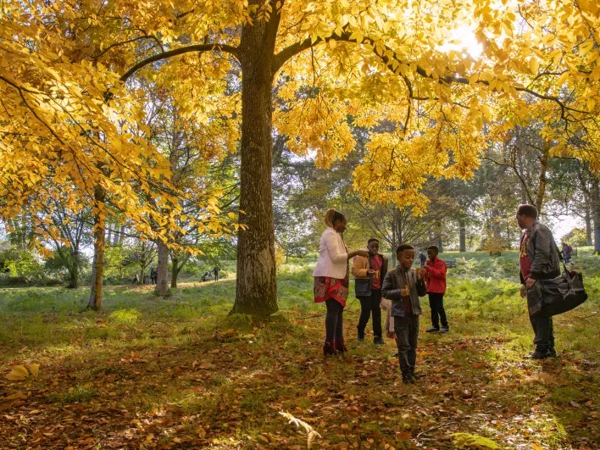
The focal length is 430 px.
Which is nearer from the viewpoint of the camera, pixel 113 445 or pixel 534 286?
pixel 113 445

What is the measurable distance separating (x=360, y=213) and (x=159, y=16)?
1181 cm

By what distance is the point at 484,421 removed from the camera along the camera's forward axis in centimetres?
355

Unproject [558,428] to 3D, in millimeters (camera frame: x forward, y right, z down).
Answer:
(3321, 1992, 1566)

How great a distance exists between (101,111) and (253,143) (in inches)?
151

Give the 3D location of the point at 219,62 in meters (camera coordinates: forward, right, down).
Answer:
(9.21, -1.74, -3.50)

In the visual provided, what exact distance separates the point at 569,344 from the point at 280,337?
4.14 meters

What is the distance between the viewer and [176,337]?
23.3 feet

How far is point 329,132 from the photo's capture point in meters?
10.7

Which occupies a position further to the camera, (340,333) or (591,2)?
(340,333)

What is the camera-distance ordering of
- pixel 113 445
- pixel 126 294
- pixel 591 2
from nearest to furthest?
pixel 591 2 → pixel 113 445 → pixel 126 294

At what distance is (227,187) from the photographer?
16207 millimetres

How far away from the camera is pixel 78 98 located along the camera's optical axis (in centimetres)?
310

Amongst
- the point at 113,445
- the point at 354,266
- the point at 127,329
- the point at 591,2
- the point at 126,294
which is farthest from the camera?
the point at 126,294

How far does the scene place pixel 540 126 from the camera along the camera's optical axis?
84.4 ft

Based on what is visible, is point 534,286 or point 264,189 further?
point 264,189

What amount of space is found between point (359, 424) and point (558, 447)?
56.0 inches

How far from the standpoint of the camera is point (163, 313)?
35.2ft

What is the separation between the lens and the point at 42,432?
11.0 ft

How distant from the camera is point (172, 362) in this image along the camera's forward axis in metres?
5.48

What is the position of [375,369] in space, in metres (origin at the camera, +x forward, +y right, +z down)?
(5.22, 0.91, 1.76)

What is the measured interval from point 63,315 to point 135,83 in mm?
8320

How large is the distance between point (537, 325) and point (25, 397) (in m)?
5.84
